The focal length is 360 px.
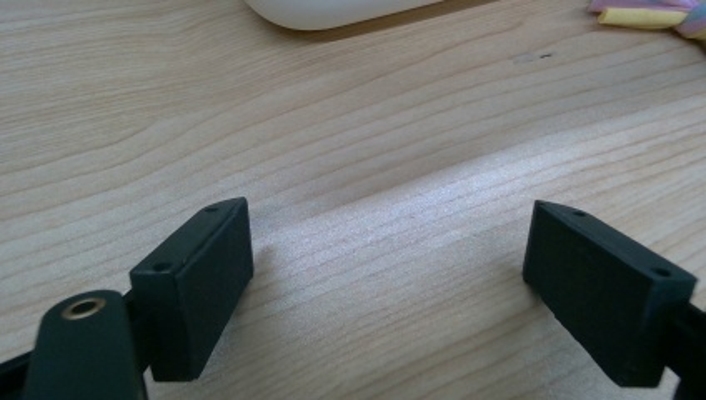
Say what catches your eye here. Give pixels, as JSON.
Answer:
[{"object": "white plastic bin", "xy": [333, 9]}]

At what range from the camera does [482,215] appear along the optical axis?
115mm

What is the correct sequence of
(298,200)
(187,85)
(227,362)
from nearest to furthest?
(227,362) → (298,200) → (187,85)

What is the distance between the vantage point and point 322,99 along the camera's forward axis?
13.6 centimetres

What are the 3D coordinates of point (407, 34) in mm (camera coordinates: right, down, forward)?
(23, -70, 153)

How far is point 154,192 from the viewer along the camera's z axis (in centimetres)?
11.8

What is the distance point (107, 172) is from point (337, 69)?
3.56 inches

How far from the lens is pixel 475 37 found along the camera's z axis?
15.2 cm

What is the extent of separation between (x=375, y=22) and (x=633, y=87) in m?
0.106

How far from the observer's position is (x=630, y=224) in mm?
113

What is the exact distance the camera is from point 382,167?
0.123m

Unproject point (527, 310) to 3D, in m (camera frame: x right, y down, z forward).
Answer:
(0.049, 0.031, 0.102)

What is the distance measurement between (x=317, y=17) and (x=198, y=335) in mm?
121

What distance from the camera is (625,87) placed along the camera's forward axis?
0.139m

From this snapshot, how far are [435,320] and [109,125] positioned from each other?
0.427ft

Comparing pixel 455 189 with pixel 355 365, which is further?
pixel 455 189

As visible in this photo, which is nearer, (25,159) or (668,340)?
(668,340)

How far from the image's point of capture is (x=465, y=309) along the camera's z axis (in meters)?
0.102
